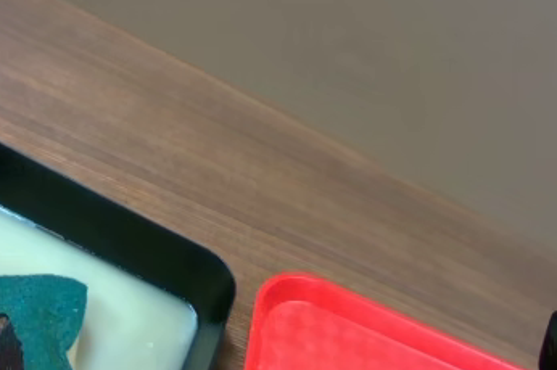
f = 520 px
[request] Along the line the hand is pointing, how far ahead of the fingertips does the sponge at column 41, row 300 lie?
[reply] 0.114 meters from the fingertips.
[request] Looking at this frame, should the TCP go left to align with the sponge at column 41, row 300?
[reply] Yes
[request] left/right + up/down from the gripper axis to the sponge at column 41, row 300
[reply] Go 0.110 meters left and 0.091 meters down.
